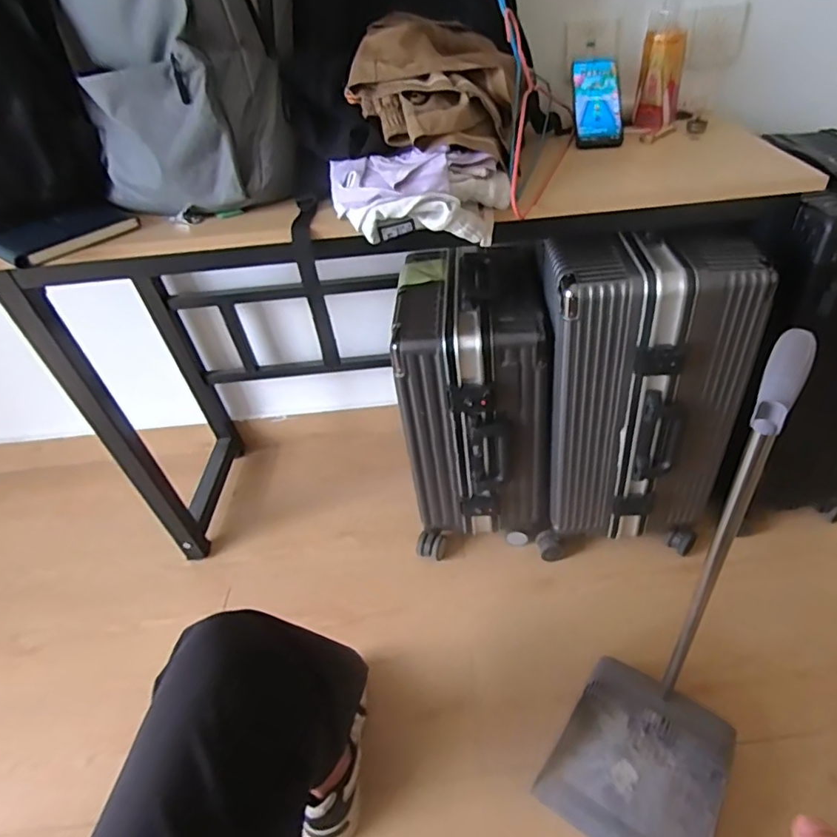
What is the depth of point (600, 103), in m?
0.881
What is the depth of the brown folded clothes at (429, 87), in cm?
71.4
